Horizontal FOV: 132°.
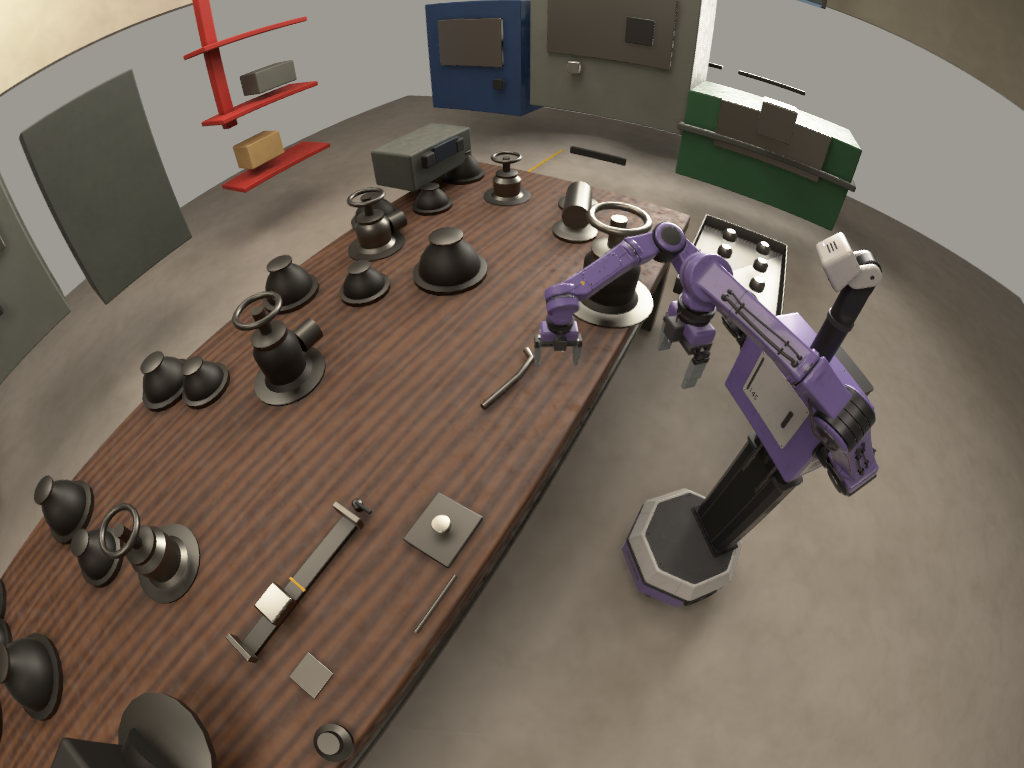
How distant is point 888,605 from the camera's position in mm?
1549

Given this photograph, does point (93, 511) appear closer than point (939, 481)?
Yes

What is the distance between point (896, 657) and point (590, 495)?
76.87 inches

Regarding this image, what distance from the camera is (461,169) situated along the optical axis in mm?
2440

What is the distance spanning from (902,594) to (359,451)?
2.776 m

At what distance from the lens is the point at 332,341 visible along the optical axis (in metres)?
1.608

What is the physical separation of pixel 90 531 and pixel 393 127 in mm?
6835

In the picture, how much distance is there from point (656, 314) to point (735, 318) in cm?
224.6

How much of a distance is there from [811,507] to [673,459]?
0.860m

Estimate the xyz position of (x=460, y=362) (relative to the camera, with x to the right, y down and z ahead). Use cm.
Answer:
(-17.7, -7.4, 152.5)

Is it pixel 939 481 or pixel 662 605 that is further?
pixel 939 481

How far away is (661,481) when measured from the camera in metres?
2.144

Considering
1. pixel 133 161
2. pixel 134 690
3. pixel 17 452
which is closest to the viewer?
pixel 134 690

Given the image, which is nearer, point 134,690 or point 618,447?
point 134,690

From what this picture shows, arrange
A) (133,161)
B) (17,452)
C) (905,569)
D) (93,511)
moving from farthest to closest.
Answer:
(17,452) > (133,161) > (905,569) > (93,511)

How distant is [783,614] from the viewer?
5.356 ft

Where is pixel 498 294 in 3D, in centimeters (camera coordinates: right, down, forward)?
(-5.4, -36.0, 176.8)

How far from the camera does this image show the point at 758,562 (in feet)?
5.970

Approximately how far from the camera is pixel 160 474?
120.5cm

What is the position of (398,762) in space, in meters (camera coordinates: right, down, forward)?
(-0.455, 1.517, 1.290)

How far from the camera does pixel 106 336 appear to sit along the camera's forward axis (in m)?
3.021

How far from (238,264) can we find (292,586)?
368.6 centimetres

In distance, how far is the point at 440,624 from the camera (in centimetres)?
96.5
